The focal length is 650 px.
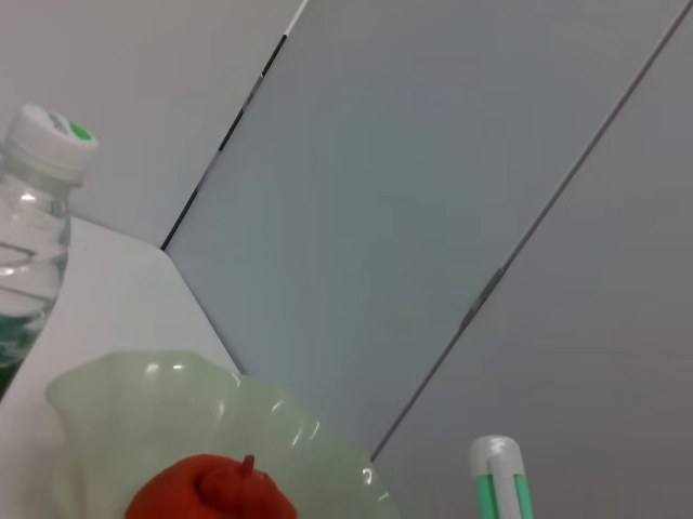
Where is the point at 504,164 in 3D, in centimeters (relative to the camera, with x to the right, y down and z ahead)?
(10.4, -6.7, 45.6)

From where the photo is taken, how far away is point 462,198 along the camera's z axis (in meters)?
0.47

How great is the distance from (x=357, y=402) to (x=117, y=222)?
0.38 metres

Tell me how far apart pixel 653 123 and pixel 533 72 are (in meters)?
0.10

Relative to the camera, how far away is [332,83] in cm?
62.1

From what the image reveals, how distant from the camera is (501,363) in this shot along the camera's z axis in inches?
16.20

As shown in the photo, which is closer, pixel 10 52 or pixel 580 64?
pixel 580 64

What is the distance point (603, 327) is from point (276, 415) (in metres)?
0.22

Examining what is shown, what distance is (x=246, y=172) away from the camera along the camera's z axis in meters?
0.68

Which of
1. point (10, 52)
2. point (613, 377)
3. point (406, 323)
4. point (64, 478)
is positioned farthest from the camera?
point (10, 52)

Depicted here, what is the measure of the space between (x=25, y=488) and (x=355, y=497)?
0.614 feet

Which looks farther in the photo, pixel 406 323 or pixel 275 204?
pixel 275 204

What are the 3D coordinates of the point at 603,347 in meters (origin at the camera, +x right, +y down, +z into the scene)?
(0.140, 0.049, 0.371)

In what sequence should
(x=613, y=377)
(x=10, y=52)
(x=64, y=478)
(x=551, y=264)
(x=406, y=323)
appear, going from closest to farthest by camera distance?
(x=64, y=478)
(x=613, y=377)
(x=551, y=264)
(x=406, y=323)
(x=10, y=52)

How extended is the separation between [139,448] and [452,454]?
7.50 inches

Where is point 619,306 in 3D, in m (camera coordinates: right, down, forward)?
(0.149, 0.025, 0.371)

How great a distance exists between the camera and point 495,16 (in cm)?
50.1

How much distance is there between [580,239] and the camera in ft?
1.31

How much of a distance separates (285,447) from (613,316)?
22.1 cm

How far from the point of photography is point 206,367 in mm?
438

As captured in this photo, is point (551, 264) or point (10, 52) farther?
point (10, 52)

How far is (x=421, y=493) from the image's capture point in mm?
424

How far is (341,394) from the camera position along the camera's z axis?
49.9 centimetres
